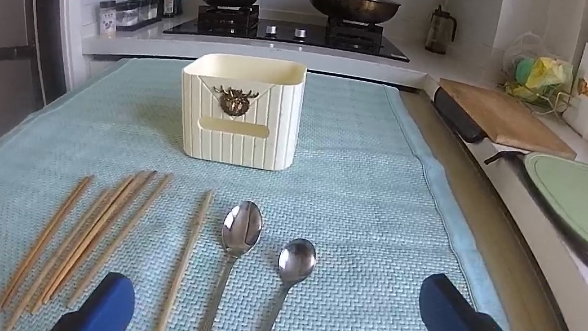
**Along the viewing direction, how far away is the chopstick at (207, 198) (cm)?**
Around 40.5 cm.

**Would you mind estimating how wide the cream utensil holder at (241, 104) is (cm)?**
Best guess: 16.0 cm.

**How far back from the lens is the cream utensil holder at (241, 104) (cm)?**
43.4 cm, roughly.

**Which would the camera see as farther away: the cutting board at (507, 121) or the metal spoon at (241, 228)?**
The cutting board.

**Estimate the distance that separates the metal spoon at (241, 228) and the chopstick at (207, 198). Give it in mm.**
It comes to 72 mm.

